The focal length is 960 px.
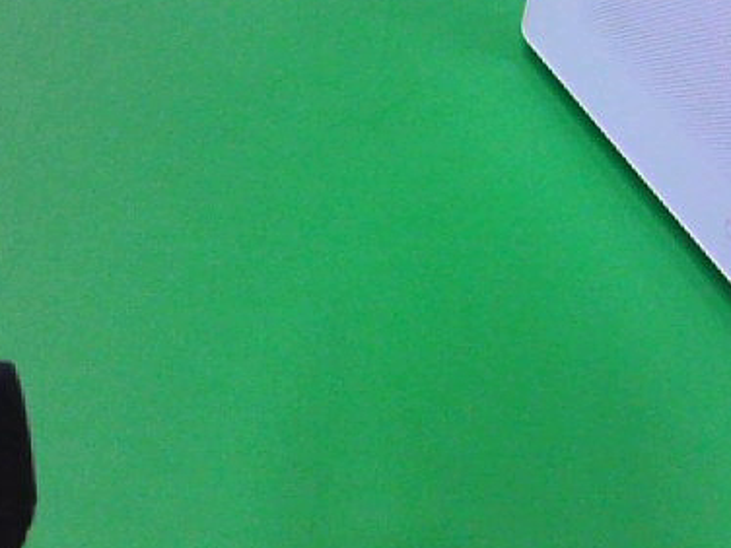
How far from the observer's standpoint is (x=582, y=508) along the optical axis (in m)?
0.386

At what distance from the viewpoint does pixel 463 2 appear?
58.4 cm

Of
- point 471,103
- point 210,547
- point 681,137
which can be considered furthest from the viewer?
point 471,103

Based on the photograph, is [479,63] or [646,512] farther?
[479,63]

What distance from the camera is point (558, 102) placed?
52.9cm

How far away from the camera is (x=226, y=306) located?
44.7cm

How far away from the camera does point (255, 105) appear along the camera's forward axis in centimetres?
52.7

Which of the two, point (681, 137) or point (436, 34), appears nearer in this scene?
point (681, 137)

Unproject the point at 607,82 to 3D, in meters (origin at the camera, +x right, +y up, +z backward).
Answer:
(0.125, 0.099, -0.485)

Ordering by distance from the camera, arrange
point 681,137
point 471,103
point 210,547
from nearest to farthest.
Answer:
1. point 210,547
2. point 681,137
3. point 471,103

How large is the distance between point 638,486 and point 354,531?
0.375ft

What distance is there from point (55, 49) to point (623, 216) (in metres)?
0.333

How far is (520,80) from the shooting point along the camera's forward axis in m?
0.539

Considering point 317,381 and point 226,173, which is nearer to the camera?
point 317,381

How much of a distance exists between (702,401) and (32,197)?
1.087 ft

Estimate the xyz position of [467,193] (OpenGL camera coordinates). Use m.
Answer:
(0.052, 0.041, -0.487)

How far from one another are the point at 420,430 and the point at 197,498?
93mm

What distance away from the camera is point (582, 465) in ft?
1.302

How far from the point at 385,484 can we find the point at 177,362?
0.107 metres

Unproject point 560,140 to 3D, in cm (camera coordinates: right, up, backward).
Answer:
(10.6, 7.2, -51.0)

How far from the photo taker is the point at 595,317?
1.447 ft

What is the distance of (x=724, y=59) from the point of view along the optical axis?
39.6 cm

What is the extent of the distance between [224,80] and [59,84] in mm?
90
